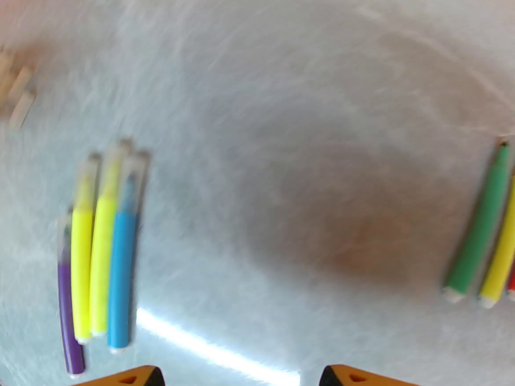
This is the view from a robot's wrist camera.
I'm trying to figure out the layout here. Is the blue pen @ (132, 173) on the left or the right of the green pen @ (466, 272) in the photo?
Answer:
Left.
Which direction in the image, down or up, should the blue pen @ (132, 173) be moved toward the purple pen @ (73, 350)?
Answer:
Down.
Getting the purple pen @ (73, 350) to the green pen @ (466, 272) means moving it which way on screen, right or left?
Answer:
Right.
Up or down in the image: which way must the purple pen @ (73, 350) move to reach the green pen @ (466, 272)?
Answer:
Up.
